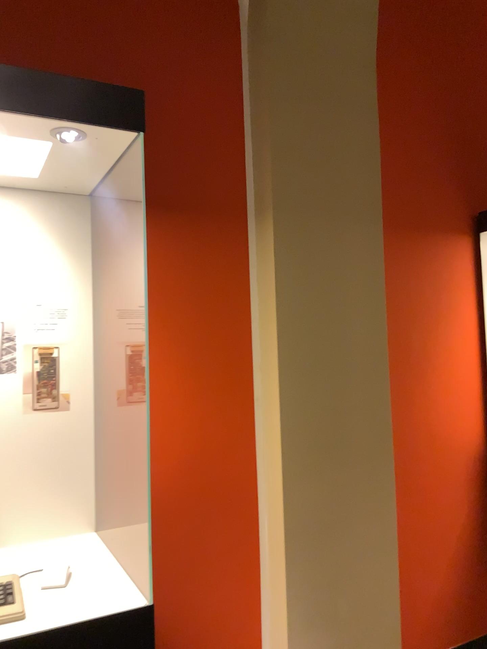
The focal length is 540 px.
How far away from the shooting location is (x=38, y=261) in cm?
115

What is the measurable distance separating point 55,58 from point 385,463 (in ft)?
6.35

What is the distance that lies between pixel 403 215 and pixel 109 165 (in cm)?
149

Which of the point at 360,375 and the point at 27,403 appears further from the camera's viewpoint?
the point at 360,375

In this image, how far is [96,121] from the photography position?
122 cm

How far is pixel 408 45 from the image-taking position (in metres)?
2.56

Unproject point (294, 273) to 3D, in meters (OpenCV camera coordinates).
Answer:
(0.19, -0.16, 2.01)

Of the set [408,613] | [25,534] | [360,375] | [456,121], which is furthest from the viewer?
[456,121]

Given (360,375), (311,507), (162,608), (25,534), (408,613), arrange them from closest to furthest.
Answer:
1. (25,534)
2. (162,608)
3. (311,507)
4. (360,375)
5. (408,613)

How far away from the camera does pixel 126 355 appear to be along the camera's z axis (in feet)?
4.12

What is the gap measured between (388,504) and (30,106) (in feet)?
6.25

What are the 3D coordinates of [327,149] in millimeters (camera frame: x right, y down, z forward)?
(335, -663, 2139)

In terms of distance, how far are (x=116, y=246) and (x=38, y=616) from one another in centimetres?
82

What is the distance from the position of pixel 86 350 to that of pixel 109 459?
0.25m

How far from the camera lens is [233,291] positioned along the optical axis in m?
2.05

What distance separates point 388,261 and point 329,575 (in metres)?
1.32

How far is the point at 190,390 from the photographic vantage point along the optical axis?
193 cm

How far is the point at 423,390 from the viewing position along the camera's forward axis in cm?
245

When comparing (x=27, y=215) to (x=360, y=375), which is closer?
(x=27, y=215)

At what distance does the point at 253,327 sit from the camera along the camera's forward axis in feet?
6.68

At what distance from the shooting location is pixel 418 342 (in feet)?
8.07

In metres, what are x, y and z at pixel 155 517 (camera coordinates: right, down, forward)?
(-0.30, 0.68, 1.85)

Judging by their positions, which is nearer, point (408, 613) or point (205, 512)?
point (205, 512)
